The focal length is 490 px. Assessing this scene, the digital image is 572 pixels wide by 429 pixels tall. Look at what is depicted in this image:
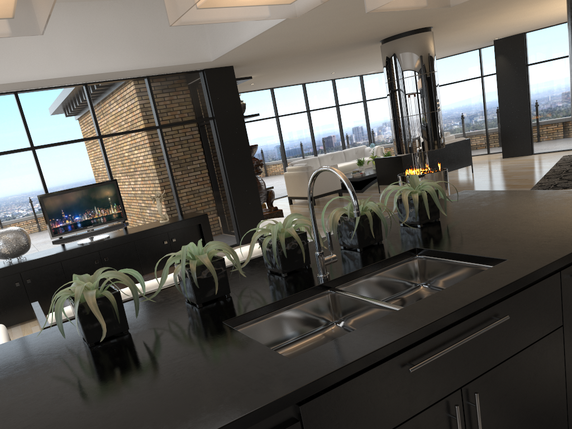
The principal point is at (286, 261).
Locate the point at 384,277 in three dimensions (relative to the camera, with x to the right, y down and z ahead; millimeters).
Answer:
(390, 64, 1951)

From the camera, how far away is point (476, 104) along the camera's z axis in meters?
13.3

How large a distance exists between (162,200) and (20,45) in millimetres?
2607

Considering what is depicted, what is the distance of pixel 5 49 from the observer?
556 centimetres

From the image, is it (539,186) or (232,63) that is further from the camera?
(539,186)

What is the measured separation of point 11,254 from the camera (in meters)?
5.84

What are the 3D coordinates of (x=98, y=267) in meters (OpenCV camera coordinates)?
(-2.40, 0.08, 6.32)

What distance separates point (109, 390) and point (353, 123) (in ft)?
44.4

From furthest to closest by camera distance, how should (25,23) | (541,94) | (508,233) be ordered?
(541,94)
(508,233)
(25,23)

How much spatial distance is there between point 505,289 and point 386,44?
7.41 meters

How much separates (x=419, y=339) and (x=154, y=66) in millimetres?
6184

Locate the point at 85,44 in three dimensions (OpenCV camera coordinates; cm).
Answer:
(-243, -263, 597)

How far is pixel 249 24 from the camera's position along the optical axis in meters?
5.74

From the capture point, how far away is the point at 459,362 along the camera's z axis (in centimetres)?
138

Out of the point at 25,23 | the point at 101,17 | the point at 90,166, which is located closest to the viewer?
the point at 25,23

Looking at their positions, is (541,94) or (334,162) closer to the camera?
(541,94)

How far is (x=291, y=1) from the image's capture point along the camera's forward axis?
1821mm

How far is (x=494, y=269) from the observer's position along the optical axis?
1597 millimetres

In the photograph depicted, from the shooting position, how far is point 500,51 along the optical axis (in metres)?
11.4

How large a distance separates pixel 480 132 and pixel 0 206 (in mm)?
11781

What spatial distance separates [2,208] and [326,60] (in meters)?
6.06

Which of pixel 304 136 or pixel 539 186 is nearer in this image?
pixel 539 186

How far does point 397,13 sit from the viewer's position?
600cm
